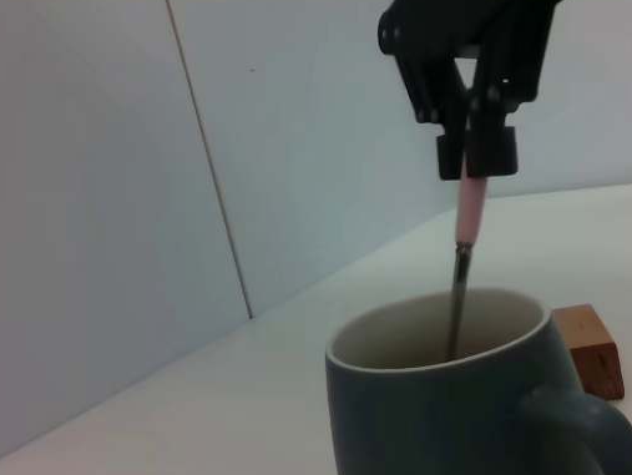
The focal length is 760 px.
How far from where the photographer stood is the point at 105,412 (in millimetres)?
525

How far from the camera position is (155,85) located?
1.909 ft

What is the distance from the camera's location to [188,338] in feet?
1.98

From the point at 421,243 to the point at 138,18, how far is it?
14.38 inches

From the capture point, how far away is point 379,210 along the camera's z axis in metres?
0.80

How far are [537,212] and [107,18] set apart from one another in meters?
0.47

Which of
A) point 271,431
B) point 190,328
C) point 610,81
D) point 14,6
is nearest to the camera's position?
point 271,431

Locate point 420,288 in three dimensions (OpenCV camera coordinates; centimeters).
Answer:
(8.5, 4.2, 62.4)

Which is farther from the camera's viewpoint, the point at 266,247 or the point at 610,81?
the point at 610,81

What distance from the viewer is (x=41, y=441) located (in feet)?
1.64

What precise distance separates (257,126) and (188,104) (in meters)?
0.08

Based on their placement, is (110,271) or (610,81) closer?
(110,271)

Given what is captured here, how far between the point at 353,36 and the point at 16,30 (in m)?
0.37

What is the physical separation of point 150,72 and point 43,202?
13.7 centimetres

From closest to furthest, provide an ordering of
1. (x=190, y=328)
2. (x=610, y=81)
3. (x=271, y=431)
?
(x=271, y=431) < (x=190, y=328) < (x=610, y=81)

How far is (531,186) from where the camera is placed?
0.88 meters

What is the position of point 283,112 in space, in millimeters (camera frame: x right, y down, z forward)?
(-30, -114, 692)

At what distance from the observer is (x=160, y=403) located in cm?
51.7

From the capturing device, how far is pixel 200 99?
616 mm

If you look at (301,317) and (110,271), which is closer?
(110,271)

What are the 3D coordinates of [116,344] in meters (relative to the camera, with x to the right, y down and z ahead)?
(-0.145, 0.078, 0.551)

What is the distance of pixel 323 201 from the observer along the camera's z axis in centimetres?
73.2

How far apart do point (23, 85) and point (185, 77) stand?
0.14 m
